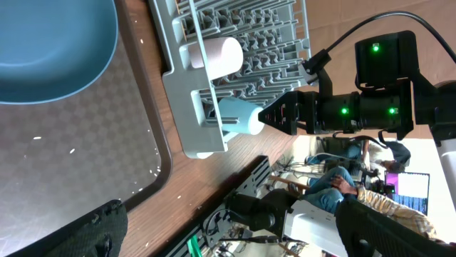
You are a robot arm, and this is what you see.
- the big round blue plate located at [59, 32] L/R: left
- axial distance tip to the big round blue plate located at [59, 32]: 228 mm
